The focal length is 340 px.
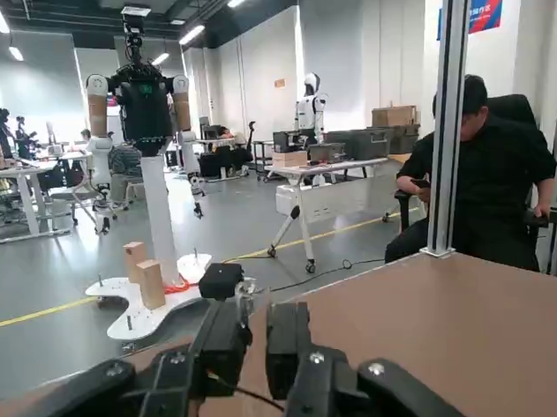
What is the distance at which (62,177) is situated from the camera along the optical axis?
18.269ft

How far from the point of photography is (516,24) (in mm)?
2836

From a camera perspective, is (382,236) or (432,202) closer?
(432,202)

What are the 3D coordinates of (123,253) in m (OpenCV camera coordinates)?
(-1.403, 0.407, 3.079)

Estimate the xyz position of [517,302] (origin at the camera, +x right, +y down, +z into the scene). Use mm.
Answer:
(398, 157, 558)

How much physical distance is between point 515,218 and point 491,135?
1.179 feet

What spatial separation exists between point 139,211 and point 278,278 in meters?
3.00

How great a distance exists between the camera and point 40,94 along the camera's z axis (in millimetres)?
5784

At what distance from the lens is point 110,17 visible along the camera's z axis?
6.18 metres

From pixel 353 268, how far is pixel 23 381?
1.97m

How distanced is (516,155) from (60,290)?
2854 millimetres

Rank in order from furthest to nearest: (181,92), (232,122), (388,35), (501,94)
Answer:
(232,122) > (388,35) > (501,94) > (181,92)

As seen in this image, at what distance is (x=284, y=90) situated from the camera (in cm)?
625.7

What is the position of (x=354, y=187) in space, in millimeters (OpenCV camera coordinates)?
(601, -167, 2701)

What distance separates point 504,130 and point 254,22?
6.03 m

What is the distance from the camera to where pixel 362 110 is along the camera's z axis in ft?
16.98

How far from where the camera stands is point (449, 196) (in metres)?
0.75

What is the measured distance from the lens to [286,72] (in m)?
6.14

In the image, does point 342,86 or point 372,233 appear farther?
point 342,86

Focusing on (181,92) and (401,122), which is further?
(401,122)

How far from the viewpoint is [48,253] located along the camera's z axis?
3.20m

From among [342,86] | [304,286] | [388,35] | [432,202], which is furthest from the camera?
[342,86]

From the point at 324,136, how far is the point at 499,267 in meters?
2.22
